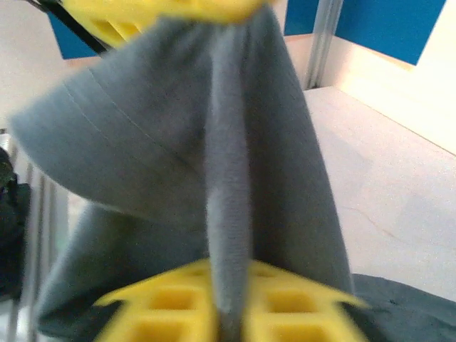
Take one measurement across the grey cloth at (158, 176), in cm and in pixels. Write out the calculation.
Actual size ≈ 7.4 cm
Endpoints: (71, 190), (320, 153)
Size in pixels = √((320 - 71)² + (190 - 153)²) = 252 px
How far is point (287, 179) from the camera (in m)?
0.088
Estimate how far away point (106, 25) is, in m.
0.082
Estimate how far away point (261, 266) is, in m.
0.082
